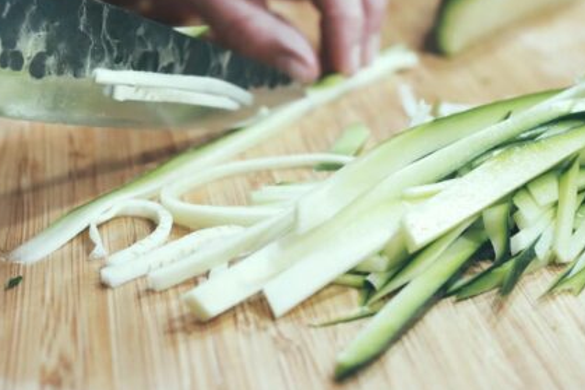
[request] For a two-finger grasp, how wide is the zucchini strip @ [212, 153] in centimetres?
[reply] 0.9
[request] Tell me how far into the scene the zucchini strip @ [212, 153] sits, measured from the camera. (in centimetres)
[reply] 60.3
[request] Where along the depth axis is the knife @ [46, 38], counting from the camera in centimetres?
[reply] 54.8
